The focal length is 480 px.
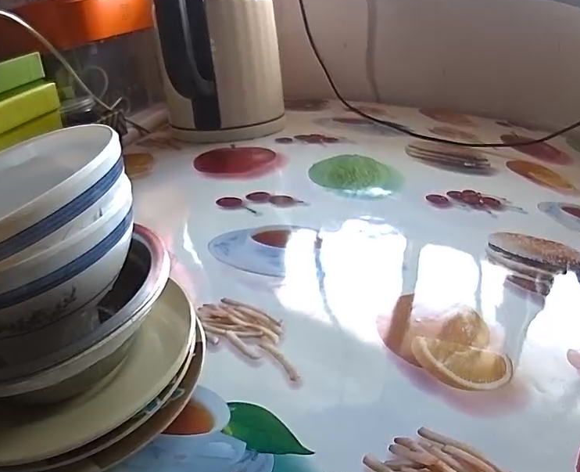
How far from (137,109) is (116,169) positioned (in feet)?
2.054

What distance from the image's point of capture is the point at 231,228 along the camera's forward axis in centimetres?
35.2

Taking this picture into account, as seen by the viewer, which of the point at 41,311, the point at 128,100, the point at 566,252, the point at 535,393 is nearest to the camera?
the point at 41,311

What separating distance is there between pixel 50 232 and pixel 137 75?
0.667 meters

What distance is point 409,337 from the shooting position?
245mm

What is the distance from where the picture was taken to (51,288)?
15.2cm

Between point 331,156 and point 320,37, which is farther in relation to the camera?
point 320,37

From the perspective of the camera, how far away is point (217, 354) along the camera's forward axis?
0.772 ft

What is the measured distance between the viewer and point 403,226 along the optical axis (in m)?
0.353

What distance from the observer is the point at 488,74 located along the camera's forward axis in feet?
2.118

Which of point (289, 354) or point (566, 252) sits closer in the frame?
point (289, 354)

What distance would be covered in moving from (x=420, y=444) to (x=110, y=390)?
0.433 feet

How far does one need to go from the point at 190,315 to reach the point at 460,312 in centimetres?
15.3

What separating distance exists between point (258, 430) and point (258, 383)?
2.8 cm

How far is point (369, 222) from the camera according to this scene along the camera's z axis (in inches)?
14.06

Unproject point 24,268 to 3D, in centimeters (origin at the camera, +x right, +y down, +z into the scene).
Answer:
(-8.7, 0.8, 14.2)

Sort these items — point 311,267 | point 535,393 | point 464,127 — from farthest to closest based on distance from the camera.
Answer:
point 464,127, point 311,267, point 535,393

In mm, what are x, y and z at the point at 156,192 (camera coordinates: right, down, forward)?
(-118, -42, 424)

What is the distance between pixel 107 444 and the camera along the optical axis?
155mm

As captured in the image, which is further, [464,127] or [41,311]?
[464,127]

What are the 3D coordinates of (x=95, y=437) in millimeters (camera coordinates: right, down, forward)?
(-68, 71, 149)

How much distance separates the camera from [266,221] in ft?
1.190

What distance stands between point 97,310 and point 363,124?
48.1cm
